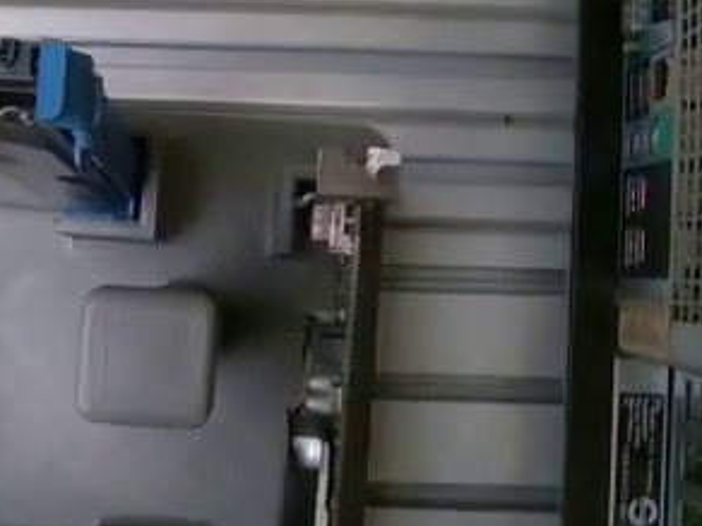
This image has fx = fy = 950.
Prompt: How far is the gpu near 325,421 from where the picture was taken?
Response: It's about 271 mm away.

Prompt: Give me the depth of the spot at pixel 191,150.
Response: About 335 mm.

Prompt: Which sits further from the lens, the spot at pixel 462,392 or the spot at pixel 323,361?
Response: The farther one is the spot at pixel 462,392.

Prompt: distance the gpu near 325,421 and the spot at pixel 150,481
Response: It's about 93 mm.

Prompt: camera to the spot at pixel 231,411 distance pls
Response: Around 335 mm.

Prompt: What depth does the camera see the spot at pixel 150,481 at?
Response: The depth is 330 mm.

